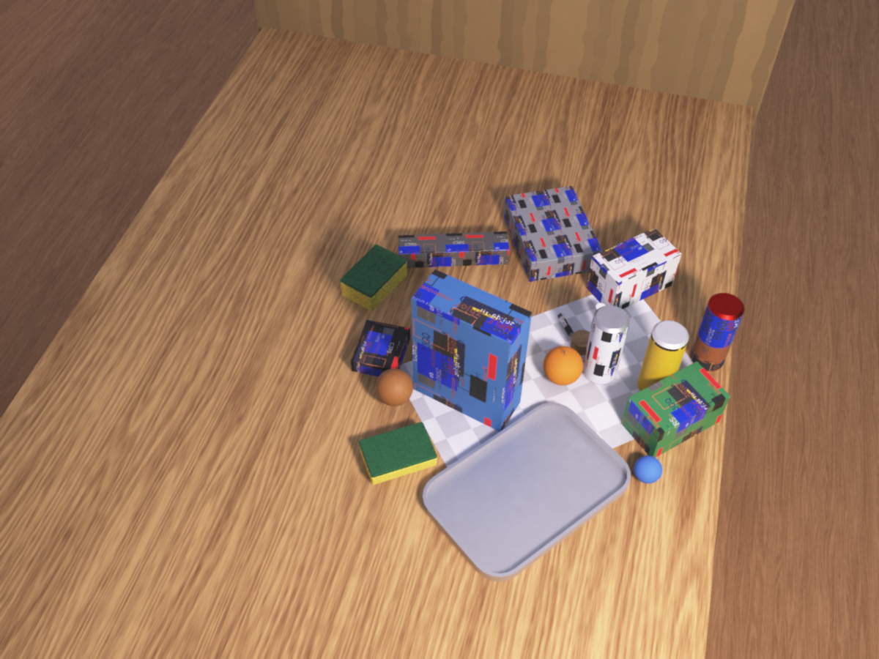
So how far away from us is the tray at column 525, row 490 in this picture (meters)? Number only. 1.36
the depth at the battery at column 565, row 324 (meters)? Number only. 1.55
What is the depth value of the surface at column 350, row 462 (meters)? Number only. 1.39
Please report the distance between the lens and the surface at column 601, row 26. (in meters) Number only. 1.88
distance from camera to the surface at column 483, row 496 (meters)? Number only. 1.35
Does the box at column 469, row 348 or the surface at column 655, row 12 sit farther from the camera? surface at column 655, row 12
